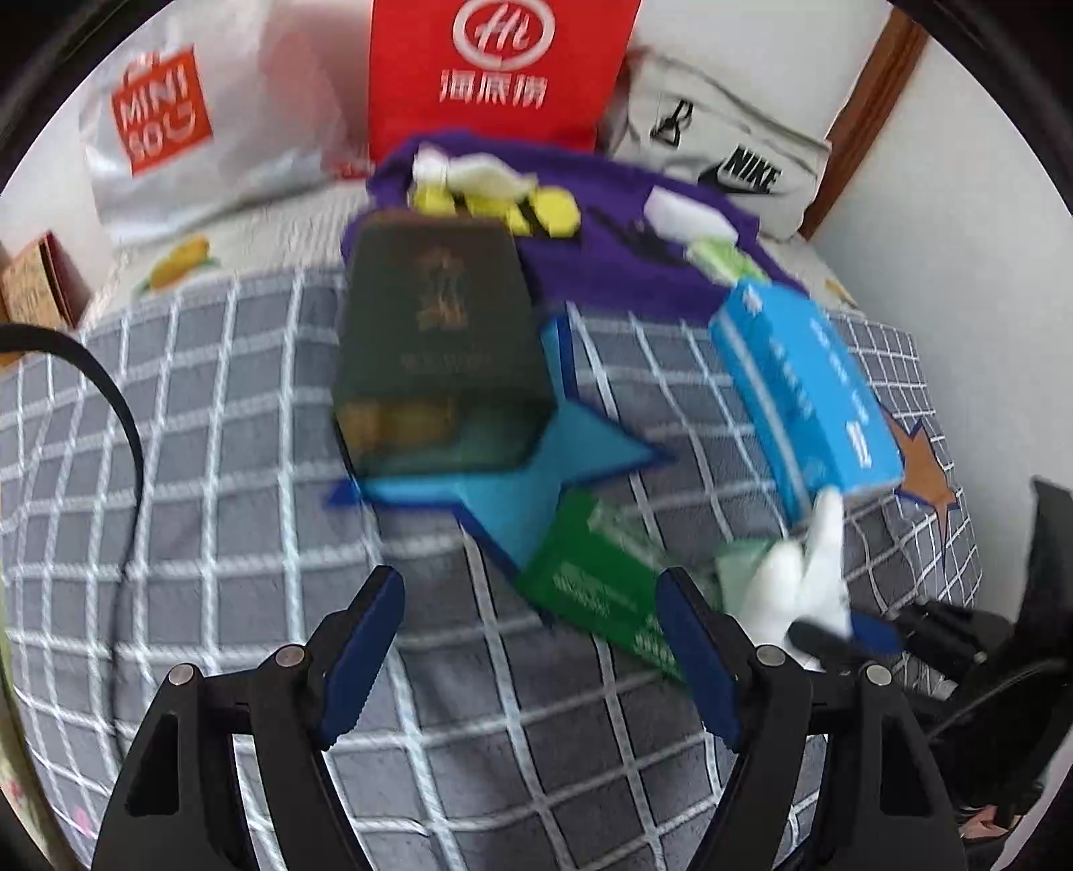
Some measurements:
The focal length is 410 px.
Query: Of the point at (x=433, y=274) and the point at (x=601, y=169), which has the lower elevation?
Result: The point at (x=601, y=169)
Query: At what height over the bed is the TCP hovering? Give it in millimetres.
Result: Approximately 38 mm
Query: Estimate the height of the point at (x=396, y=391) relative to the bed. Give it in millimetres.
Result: Approximately 59 mm
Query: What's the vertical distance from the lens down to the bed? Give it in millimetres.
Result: Approximately 168 mm
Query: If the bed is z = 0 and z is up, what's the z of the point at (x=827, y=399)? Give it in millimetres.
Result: Approximately 56 mm
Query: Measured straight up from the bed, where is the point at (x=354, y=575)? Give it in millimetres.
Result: Approximately 0 mm
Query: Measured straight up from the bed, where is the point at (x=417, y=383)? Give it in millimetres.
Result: Approximately 60 mm
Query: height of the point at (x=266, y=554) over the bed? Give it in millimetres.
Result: Approximately 0 mm
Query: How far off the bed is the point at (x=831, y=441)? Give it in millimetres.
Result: Approximately 52 mm
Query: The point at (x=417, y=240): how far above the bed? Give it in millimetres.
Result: Approximately 62 mm
